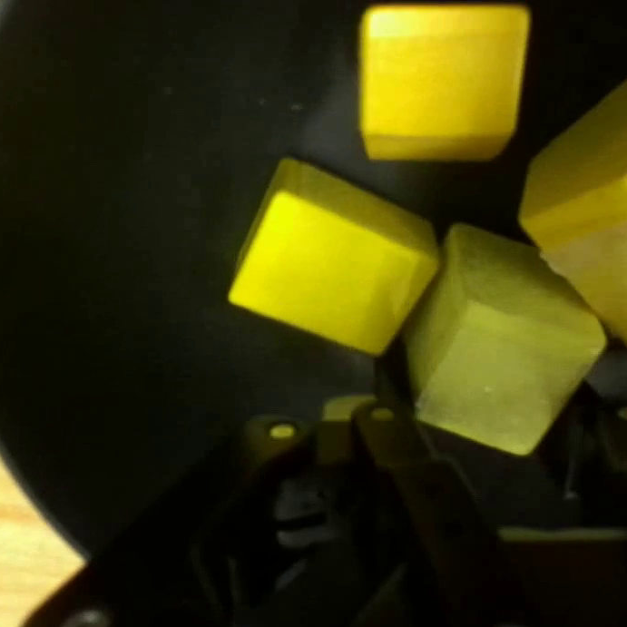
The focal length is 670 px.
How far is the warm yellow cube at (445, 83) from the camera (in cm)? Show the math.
Real size ~ 2.7 cm
Edges: (359, 83), (522, 83)
Apparent size = 522 - 359 = 163 px
Depth = focal length * real size / apparent size = 670 * 2.7 / 163 = 11.1 cm
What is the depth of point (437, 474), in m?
0.10
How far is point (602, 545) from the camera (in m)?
0.09
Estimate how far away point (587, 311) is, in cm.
13.0
